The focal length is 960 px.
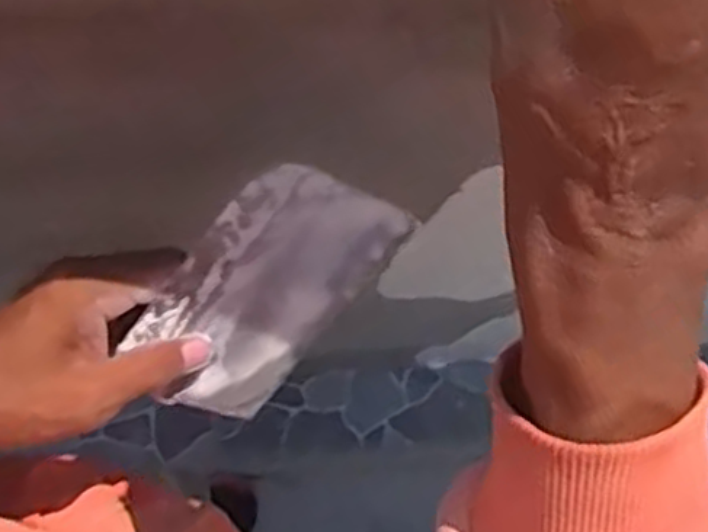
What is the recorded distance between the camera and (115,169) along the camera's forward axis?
534 millimetres

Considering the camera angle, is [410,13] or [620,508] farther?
[410,13]

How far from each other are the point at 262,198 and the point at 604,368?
229 mm

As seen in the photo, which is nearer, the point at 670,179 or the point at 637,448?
the point at 670,179

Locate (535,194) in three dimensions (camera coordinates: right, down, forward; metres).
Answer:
(0.041, -0.016, 0.214)

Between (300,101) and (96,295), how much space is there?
128mm

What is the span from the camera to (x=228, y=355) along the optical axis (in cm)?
48.1

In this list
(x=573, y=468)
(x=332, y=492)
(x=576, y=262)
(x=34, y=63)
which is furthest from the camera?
(x=332, y=492)

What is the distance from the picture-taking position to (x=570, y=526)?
25.2cm

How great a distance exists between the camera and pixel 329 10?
0.373m

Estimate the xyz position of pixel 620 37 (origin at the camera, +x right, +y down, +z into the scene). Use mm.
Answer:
(52, -45, 183)

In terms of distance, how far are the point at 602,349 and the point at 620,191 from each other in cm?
4.2

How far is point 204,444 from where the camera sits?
52.32 inches

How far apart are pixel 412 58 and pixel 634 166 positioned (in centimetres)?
23.0

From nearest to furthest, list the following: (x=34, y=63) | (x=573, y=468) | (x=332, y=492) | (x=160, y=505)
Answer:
(x=573, y=468), (x=34, y=63), (x=160, y=505), (x=332, y=492)

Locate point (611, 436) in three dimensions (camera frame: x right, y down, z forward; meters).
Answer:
(0.064, 0.042, 0.237)

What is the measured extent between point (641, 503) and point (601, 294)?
6.2 cm

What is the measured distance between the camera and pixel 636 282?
8.69 inches

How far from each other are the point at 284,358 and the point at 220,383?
0.033 meters

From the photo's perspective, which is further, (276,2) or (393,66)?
(393,66)

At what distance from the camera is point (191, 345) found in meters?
0.458

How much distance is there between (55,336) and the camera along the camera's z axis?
42.0 cm

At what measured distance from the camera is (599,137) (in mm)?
197
